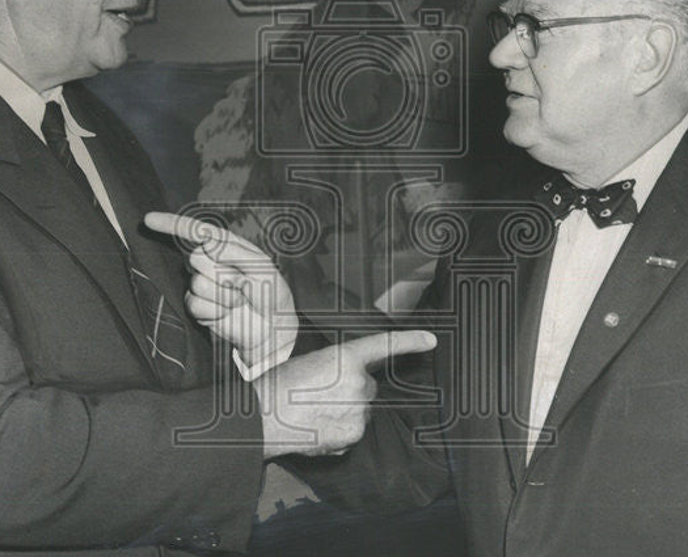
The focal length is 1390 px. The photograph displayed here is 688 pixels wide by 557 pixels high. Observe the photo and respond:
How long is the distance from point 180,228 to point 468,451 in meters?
0.97

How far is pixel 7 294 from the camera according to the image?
11.7 ft

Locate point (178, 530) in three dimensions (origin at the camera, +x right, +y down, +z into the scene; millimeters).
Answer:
(-432, 659, 3668)

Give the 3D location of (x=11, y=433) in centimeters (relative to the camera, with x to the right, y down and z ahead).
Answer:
(-84, 39, 353)

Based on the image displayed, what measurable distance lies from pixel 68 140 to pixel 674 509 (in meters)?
1.86

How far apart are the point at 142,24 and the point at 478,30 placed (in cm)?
91

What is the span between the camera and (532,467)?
143 inches

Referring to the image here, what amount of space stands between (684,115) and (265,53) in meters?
1.13

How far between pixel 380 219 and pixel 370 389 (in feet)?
1.50

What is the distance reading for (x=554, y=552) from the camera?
3.63 metres

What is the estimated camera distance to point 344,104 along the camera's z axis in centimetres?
375

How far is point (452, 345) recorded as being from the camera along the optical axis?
3.72 metres

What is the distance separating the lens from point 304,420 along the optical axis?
12.0ft

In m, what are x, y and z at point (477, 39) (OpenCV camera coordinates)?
(0.36, -0.64, 3.73)

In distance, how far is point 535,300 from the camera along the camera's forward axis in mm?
3670

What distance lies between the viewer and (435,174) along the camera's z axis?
12.3 ft

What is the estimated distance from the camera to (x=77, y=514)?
359 centimetres

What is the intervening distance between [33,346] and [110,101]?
69 centimetres
